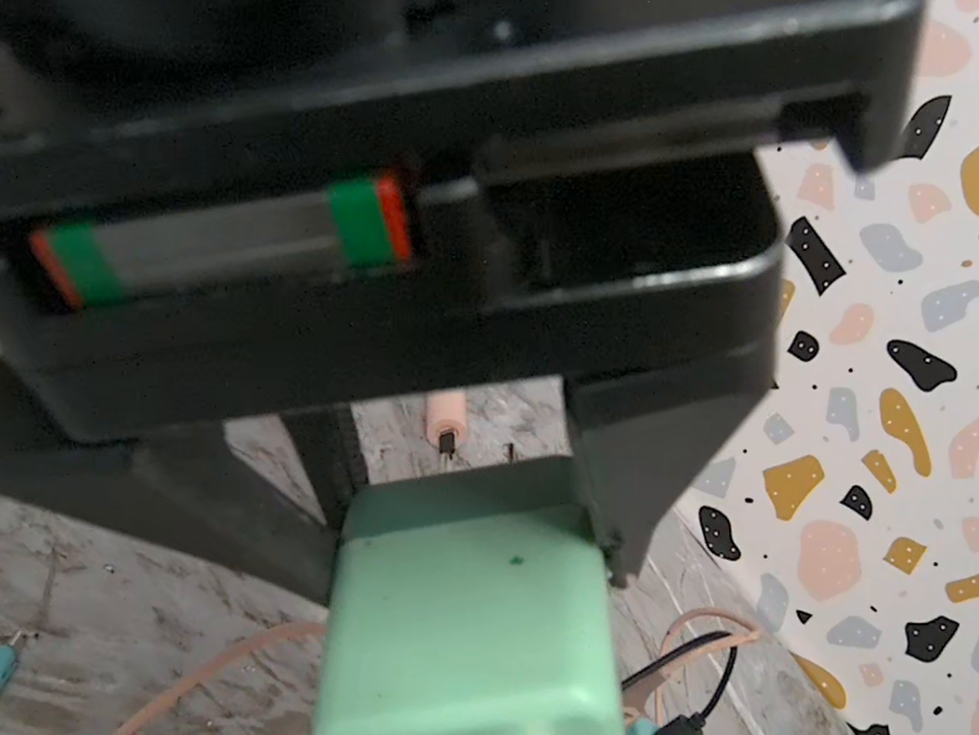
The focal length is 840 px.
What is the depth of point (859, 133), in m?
0.065
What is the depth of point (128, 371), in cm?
7.5
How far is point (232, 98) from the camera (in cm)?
6.0
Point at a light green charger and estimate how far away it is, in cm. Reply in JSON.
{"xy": [466, 654], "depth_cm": 10.8}
